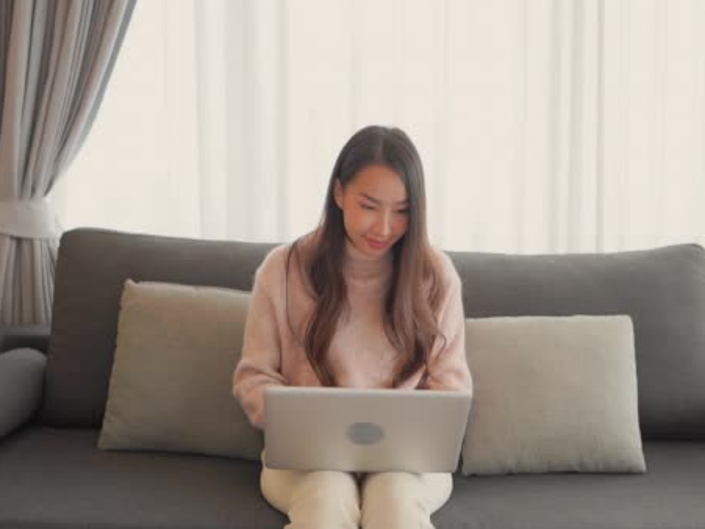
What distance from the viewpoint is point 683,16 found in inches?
108

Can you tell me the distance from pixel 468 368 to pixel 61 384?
1065 mm

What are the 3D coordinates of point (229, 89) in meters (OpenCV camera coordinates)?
(-0.40, -0.57, 2.76)

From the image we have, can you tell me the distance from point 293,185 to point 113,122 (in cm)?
63

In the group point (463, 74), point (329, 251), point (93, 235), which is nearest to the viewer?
point (329, 251)

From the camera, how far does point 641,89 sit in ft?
9.10

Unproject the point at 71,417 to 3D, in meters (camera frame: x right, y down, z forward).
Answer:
(-0.74, 0.40, 2.22)

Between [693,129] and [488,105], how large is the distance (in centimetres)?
69

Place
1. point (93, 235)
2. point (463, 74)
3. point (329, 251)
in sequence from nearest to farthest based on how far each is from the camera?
point (329, 251) < point (93, 235) < point (463, 74)

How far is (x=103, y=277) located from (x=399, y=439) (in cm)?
113

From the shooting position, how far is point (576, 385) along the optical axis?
6.53 feet

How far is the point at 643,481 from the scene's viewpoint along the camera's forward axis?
6.14 feet

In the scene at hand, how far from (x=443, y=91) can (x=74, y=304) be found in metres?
1.33

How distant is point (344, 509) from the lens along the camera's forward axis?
5.04 ft

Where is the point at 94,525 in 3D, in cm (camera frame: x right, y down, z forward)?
(-50, 51, 164)

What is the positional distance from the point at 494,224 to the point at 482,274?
59 cm

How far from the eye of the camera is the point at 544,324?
6.84 feet

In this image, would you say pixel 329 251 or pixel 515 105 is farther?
pixel 515 105

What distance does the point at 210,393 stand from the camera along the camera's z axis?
2.05 metres

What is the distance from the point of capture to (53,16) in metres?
2.58

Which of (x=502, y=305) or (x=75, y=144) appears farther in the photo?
(x=75, y=144)

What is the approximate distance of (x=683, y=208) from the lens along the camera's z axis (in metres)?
2.80

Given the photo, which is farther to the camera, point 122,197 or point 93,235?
point 122,197
